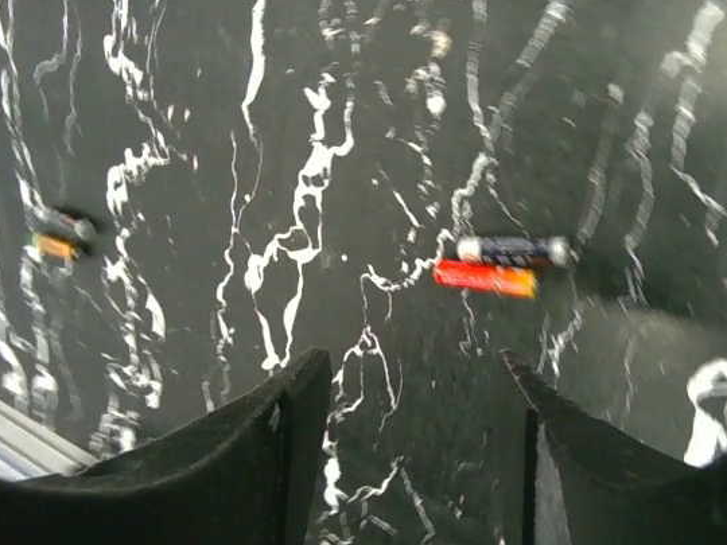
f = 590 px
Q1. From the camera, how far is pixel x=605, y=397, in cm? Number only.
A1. 21.7

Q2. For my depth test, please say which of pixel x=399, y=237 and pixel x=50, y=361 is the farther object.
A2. pixel x=50, y=361

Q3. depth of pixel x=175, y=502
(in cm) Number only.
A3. 6.4

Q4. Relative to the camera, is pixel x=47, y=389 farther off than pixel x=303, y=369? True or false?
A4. true

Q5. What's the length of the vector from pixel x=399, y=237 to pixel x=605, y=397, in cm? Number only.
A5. 10.8

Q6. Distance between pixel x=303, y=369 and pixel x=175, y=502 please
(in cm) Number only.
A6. 7.0

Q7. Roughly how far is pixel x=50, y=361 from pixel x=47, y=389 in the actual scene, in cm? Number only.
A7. 2.6

